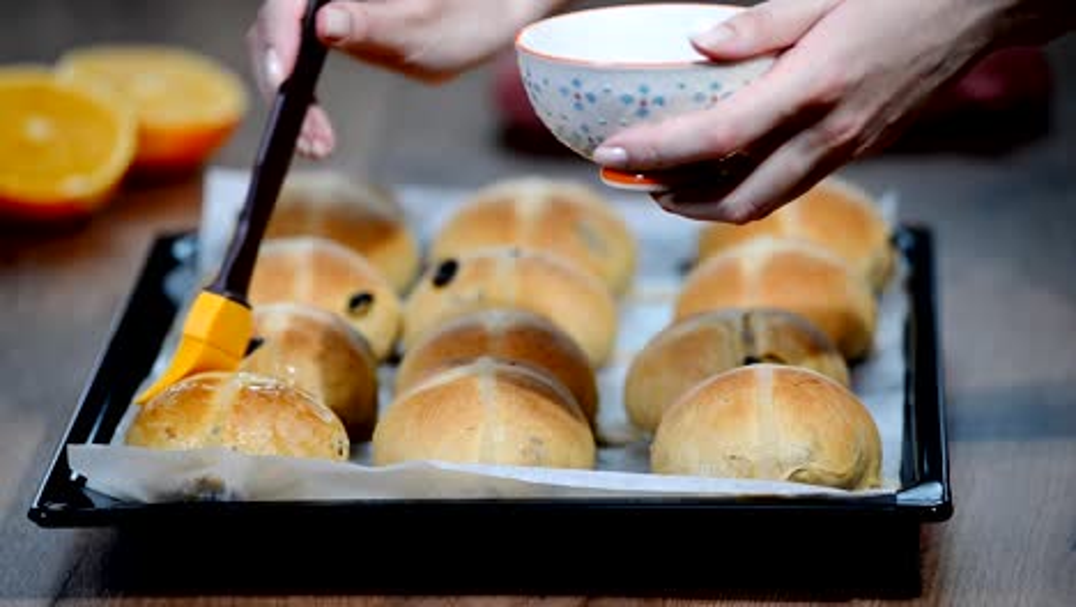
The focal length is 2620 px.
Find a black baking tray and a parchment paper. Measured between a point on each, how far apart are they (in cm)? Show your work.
Black baking tray: at (525, 516), depth ≈ 83.4 cm
Parchment paper: at (483, 479), depth ≈ 83.5 cm
Gap in the image plane ≈ 1.8 cm
Depth gap = 83.5 - 83.4 = 0.1 cm
Distance = sqrt(gap in the image plane^2 + depth gap^2) = sqrt(1.8^2 + 0.1^2) = 1.8 cm
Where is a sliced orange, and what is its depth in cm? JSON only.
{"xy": [166, 97], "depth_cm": 127.5}
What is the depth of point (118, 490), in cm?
85.2
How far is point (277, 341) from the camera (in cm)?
96.0
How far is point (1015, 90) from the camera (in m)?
1.287
